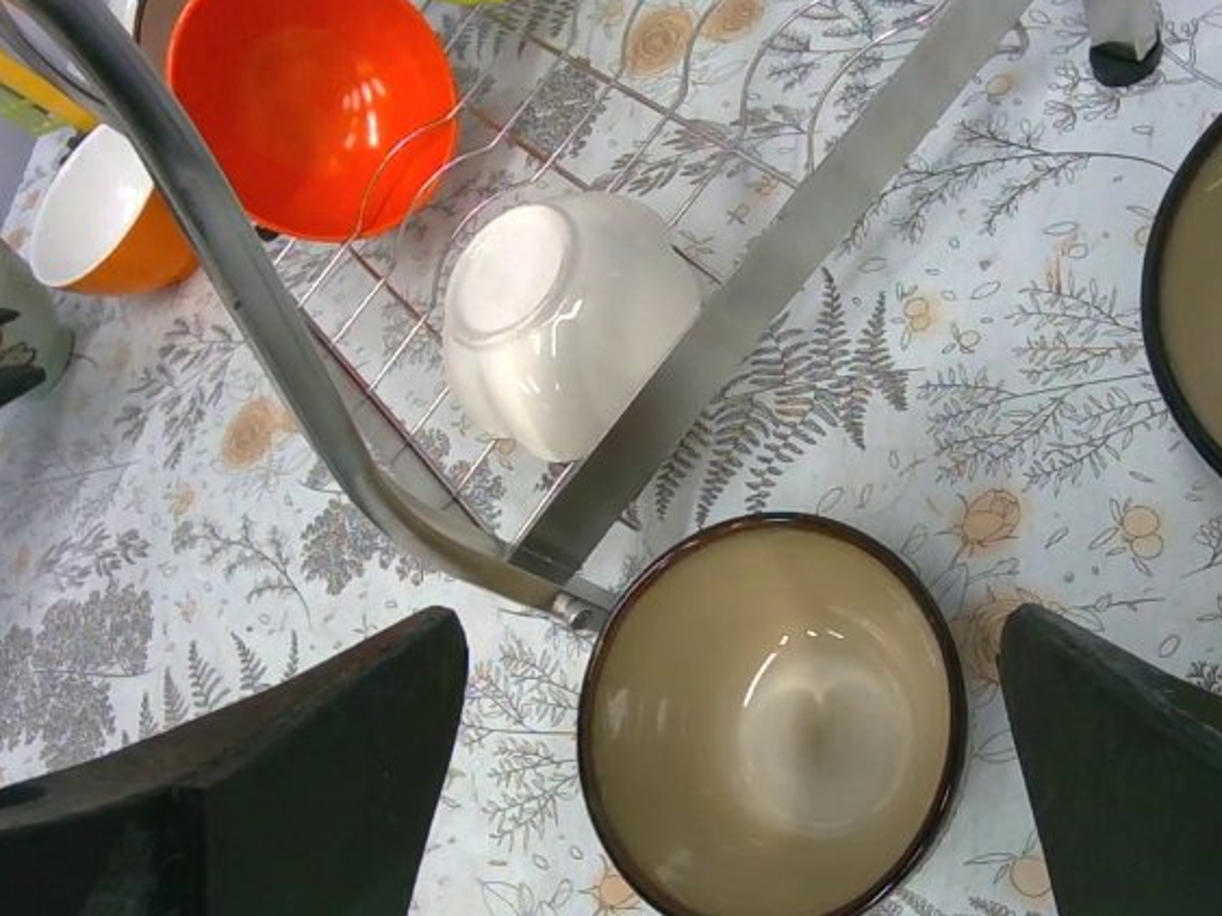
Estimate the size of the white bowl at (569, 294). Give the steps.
Physical size ≈ 9.1 cm
Opposite edges: (474, 420), (641, 204)
Size in pixels = sqrt((641 - 474)^2 + (420 - 204)^2) = 273 px
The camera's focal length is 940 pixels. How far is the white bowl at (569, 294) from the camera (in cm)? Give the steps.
Distance = focal length * physical size / size in pixels = 940 * 9.1 / 273 = 31.3 cm
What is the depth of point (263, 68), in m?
0.388
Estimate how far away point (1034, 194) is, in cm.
32.7
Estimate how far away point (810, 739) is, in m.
0.291
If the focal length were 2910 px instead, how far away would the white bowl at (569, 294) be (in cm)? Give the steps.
Distance = focal length * physical size / size in pixels = 2910 * 9.1 / 273 = 97.0 cm
